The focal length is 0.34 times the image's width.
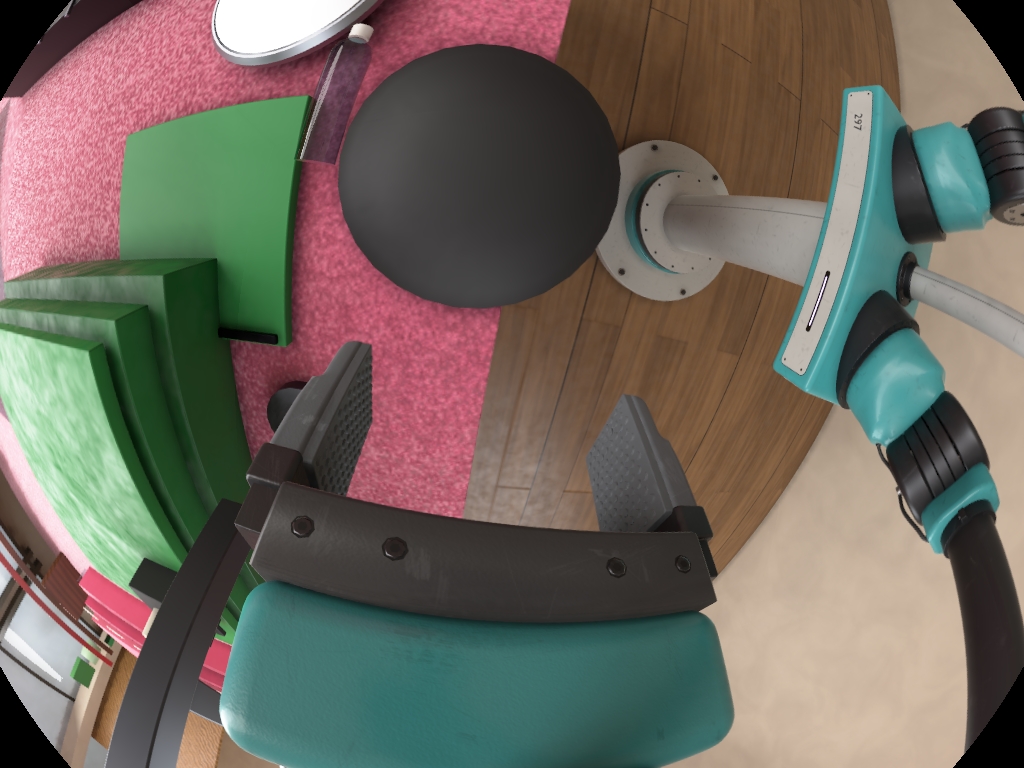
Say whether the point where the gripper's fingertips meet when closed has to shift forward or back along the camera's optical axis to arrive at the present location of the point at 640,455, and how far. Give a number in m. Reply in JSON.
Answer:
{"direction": "back", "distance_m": 0.025}

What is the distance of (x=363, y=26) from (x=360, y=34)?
0.010 m

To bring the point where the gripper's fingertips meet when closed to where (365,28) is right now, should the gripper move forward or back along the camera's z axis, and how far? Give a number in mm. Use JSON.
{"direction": "forward", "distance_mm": 61}

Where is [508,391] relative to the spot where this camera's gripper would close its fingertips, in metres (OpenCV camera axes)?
(-0.005, 0.017, 1.105)

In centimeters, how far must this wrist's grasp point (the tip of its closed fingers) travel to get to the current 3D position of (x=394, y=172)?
25.1

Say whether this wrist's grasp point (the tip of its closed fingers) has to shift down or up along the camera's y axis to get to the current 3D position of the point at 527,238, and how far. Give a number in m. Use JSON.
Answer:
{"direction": "up", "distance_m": 0.140}

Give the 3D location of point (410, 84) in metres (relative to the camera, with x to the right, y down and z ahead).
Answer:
(-0.091, -0.268, 0.225)

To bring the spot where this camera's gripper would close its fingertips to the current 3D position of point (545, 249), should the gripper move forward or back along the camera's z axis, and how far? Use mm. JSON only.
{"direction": "forward", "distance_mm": 178}

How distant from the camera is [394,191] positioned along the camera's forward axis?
267mm

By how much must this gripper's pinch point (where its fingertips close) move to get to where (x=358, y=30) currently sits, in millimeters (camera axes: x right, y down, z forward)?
(-139, -346, 59)

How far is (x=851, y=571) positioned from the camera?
1091mm

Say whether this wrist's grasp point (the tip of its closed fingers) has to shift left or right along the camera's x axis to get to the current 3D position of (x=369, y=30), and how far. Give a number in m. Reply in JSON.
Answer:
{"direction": "left", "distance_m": 0.130}

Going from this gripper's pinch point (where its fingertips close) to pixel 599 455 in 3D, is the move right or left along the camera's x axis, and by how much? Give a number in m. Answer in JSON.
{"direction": "right", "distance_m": 0.042}

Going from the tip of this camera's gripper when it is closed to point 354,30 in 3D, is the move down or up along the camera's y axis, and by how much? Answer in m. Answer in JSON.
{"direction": "up", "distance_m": 0.347}

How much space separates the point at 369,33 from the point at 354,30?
1.6 centimetres

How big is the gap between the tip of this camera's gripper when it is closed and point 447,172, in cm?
23.4

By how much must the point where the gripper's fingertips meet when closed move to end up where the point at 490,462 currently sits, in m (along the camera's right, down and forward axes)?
(-0.078, 0.302, 1.241)

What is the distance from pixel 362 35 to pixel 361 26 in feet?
0.037

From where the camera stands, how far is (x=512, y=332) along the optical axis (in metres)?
1.139

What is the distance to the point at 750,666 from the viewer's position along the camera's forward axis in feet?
4.900
